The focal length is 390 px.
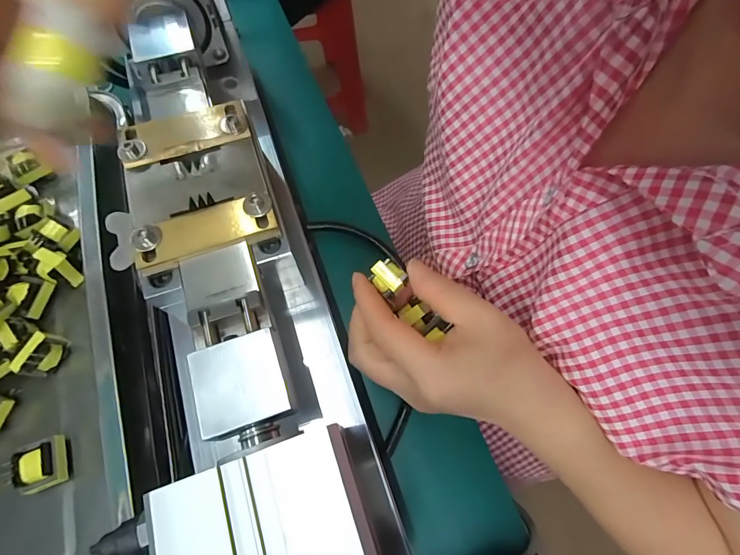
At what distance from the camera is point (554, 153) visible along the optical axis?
0.670 ft

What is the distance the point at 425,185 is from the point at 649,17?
0.580ft

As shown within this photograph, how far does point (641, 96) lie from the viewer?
161mm

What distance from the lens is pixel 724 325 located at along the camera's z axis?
0.158 meters

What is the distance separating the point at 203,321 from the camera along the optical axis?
0.626 feet

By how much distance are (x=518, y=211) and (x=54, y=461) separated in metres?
0.295

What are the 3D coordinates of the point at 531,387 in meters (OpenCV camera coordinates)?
(0.087, 0.060, 0.209)

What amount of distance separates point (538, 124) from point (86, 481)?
1.038 feet

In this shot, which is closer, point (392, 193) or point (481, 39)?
point (481, 39)

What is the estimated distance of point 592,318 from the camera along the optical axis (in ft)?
0.663

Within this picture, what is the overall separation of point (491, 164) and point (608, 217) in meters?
0.082

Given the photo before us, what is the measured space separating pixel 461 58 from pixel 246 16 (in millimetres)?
326

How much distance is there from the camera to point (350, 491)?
0.569 ft

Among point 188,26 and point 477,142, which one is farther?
point 188,26

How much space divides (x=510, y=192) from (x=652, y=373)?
0.390 feet

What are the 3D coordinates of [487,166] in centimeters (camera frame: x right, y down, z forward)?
(7.5, -7.0, 24.4)

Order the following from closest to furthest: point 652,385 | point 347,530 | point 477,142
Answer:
point 347,530 → point 652,385 → point 477,142

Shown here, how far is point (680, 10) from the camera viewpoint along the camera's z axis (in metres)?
0.141

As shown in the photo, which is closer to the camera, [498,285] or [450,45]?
[450,45]

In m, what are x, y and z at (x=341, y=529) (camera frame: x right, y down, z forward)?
(-0.012, 0.102, 0.156)

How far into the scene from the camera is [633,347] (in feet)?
0.633

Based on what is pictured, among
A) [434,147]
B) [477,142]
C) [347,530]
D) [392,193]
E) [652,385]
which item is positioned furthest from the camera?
[392,193]

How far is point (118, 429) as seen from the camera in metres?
0.212
